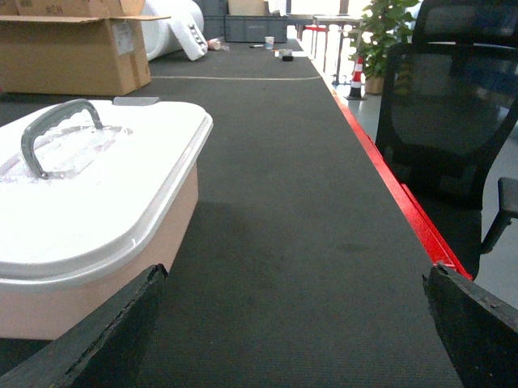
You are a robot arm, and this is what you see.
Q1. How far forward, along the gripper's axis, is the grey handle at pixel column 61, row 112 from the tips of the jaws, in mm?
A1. It's 249 mm.

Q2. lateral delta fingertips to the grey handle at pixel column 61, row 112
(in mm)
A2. I'd say 217 mm to the left.

